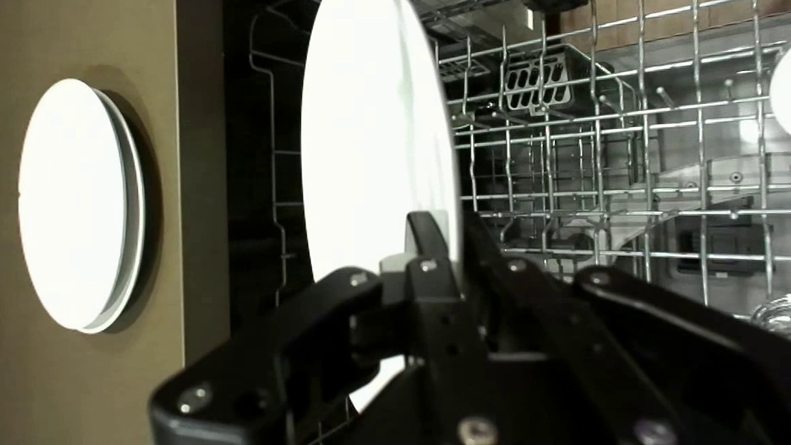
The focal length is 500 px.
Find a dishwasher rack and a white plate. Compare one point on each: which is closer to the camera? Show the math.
Dishwasher rack: pixel (613, 181), depth ≈ 49.7 cm
White plate: pixel (70, 179), depth ≈ 40.7 cm
Compare the depths: 40.7 < 49.7
Closer to the camera: white plate
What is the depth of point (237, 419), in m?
0.084
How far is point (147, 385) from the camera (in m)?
0.382
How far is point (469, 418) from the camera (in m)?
0.072
